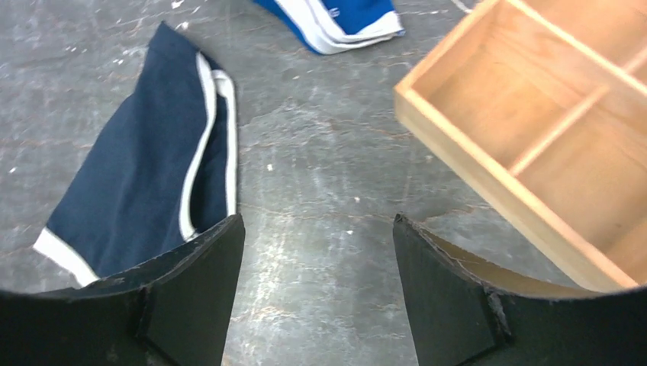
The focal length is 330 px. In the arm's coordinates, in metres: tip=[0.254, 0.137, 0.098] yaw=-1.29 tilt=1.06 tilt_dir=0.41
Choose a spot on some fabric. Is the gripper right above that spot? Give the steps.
Fabric: at (151, 192)
Going straight down, the gripper lands at: (349, 226)
Error right in the image ≈ -0.158 m
Error up in the image ≈ 0.029 m
Image right, in the arm's axes = (cos(yaw), sin(yaw)) = (cos(-1.29), sin(-1.29)) = (0.277, -0.961)
Image up, in the arm's axes = (-sin(yaw), cos(yaw)) = (0.961, 0.277)
Move = error right × image right + error up × image up = -0.158 × (0.277, -0.961) + 0.029 × (0.961, 0.277) = (-0.016, 0.160) m
Target = tip + move = (0.254, 0.137) + (-0.016, 0.160) = (0.238, 0.297) m
Distance to move = √((-0.016)² + 0.160²) = 0.161 m
Lined up (within 0.02 m)? 0.161 ≥ 0.02, so no
